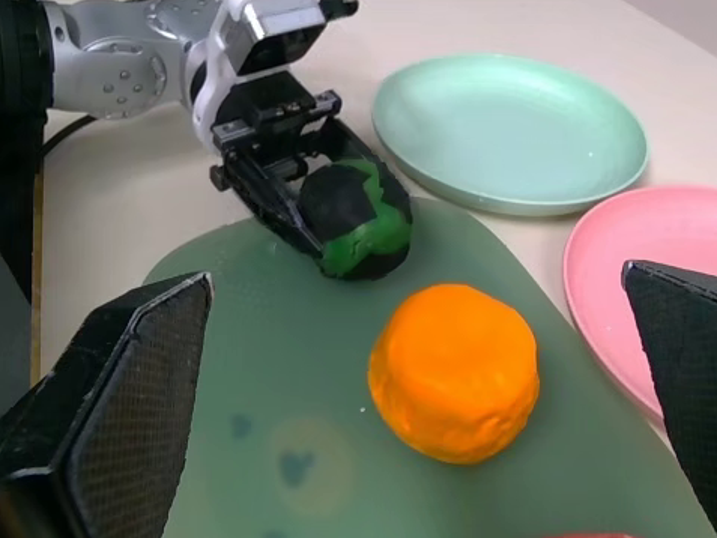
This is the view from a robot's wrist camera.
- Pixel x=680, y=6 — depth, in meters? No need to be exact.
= 0.64
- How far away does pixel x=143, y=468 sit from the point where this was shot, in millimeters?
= 72
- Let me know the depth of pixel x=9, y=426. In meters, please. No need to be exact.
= 0.06
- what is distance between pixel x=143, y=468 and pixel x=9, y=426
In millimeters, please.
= 17
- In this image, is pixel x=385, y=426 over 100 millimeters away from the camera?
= Yes.
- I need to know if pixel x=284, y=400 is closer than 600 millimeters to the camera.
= Yes.
